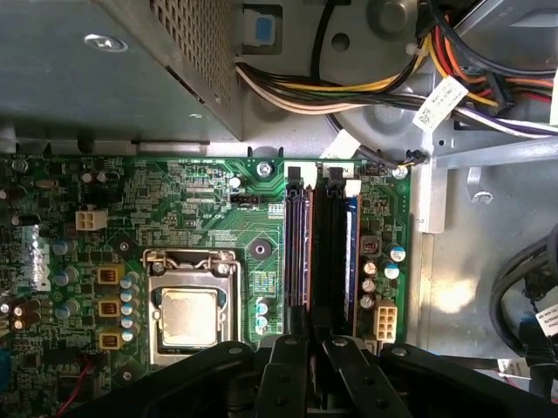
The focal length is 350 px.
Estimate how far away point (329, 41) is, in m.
0.187
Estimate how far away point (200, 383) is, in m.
0.092
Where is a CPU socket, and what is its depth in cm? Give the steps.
Location: (194, 283)
Edges: (148, 308), (240, 302)
Span in pixels = sqrt((240 - 148)^2 + (308 - 302)^2) = 92 px
True span: about 5.0 cm
Distance = focal length * true span / span in pixels = 350 * 5.0 / 92 = 19.0 cm
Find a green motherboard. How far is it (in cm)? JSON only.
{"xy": [140, 261], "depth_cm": 18.9}
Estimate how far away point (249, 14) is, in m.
0.185
